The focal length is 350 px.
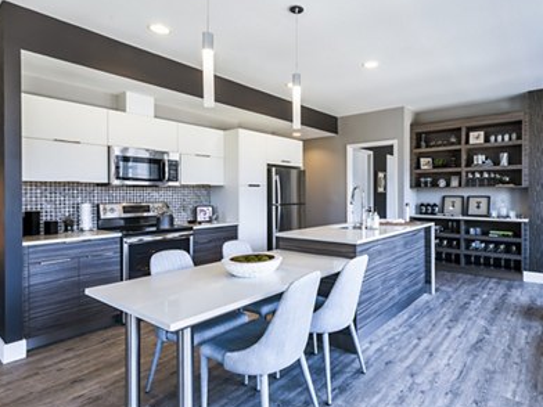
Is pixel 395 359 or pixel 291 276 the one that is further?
pixel 395 359

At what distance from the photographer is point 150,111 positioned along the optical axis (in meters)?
4.13

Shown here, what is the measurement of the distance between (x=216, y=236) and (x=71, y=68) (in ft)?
7.65

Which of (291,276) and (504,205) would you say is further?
(504,205)

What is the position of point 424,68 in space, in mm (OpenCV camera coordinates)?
(1767, -1553, 3823)

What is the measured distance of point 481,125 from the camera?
5066mm

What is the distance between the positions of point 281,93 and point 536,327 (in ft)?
13.2

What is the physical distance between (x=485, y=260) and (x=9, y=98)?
19.7 feet

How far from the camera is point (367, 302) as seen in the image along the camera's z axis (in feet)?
10.1

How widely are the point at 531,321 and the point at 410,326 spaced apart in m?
1.22

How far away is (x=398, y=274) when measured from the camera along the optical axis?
11.7 ft

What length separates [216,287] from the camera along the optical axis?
6.54ft

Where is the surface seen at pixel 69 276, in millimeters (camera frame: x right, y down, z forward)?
(-1704, 621, 3334)

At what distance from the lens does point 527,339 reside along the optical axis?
286 cm

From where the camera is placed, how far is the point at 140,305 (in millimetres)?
1735

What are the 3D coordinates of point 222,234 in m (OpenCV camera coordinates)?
(-0.60, 0.40, 4.71)

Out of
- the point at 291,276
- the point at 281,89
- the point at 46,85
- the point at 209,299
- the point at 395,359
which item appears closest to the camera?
the point at 209,299

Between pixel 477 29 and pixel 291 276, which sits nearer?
pixel 291 276

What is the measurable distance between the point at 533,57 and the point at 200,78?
12.0 ft

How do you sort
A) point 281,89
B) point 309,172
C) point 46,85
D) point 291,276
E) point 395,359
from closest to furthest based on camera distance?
1. point 291,276
2. point 395,359
3. point 46,85
4. point 281,89
5. point 309,172

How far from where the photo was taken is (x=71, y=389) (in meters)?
2.55

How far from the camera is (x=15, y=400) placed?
2.47 metres

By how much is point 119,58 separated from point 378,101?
3.57m
